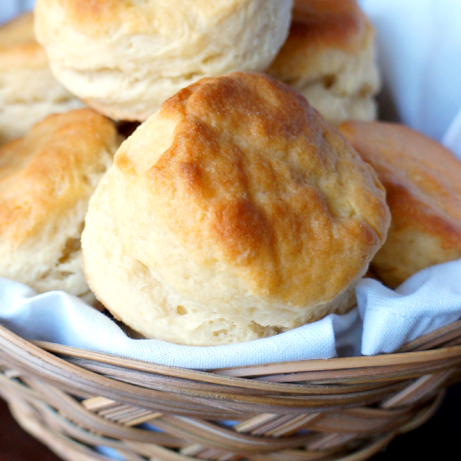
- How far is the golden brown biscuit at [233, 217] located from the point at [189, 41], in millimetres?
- 56 mm
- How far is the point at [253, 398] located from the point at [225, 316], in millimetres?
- 21 mm
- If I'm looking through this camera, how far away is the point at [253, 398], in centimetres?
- 27.7 cm
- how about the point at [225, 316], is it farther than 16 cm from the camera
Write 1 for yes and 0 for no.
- 1
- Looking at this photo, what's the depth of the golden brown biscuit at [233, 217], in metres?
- 0.281 m
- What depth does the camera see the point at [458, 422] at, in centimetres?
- 32.4 cm
